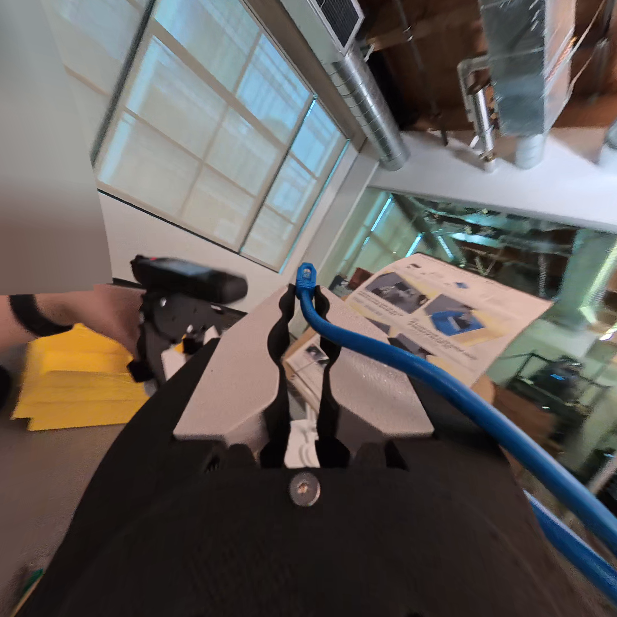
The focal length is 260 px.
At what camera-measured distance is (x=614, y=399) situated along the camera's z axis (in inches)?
182.39

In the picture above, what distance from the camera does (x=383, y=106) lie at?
2.664 metres

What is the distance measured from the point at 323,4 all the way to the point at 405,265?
2.395 m

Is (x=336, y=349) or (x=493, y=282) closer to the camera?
(x=336, y=349)

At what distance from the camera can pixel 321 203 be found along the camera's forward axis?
12.005 feet

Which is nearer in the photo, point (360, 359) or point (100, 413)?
point (360, 359)

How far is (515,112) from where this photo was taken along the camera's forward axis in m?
1.894

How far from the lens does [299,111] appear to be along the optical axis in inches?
117.74

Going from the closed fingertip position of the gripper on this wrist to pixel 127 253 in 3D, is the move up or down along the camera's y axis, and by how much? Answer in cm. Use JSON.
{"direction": "up", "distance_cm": 52.0}

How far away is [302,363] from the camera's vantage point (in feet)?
1.752

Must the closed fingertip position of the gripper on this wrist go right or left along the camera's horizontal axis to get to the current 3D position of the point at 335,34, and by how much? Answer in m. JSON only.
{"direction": "right", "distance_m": 0.205}

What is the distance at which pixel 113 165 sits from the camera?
2241 millimetres

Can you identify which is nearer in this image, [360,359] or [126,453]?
[126,453]

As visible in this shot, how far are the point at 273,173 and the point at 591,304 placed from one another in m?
5.770

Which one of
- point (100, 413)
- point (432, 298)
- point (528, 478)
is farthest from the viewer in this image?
point (528, 478)

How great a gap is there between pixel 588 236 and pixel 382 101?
2676mm

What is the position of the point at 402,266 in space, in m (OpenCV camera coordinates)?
(0.216, -0.097, 0.594)

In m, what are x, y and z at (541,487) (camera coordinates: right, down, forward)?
(3.037, 2.334, 3.372)

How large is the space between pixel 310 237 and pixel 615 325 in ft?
18.214

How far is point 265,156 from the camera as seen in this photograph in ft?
9.826

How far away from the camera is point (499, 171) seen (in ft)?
8.268

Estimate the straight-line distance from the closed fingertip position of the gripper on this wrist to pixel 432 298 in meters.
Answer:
0.423

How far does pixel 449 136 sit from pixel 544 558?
152.56 inches

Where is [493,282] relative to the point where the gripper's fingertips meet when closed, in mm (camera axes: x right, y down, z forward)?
(378, -40, 373)

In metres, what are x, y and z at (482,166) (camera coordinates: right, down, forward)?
(1.773, -1.443, 2.632)

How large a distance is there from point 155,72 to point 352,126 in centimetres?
226.0

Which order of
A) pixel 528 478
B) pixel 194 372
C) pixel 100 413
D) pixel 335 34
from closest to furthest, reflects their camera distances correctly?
pixel 194 372, pixel 100 413, pixel 335 34, pixel 528 478
